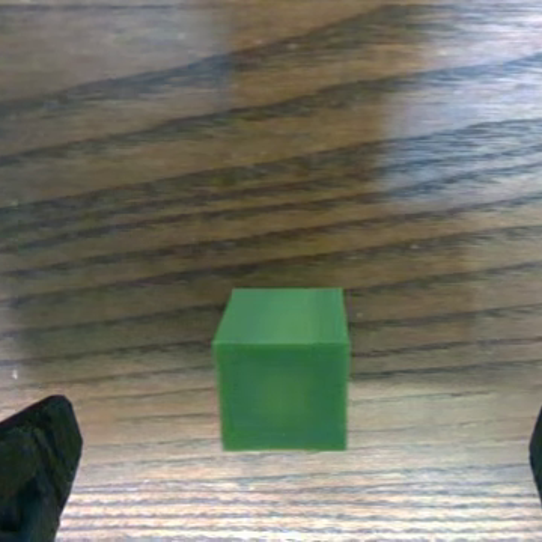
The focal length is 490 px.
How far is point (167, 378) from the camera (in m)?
0.127
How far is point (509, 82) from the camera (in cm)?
10.0
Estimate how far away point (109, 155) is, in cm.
10.6
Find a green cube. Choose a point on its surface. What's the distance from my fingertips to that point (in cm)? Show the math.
Where the fingertips would meet: pixel (307, 422), depth ≈ 9.8 cm
Green cube: pixel (282, 345), depth ≈ 9.2 cm
Ahead = object depth - fingertip depth = 9.2 - 9.8 = -0.6 cm
Right of the fingertips ≈ -0.5 cm
Down from the fingertips ≈ -1.6 cm
Straight-line distance = √(ahead² + right² + down²) = √((-0.6)² + (-0.5)² + (-1.6)²) = 1.8 cm
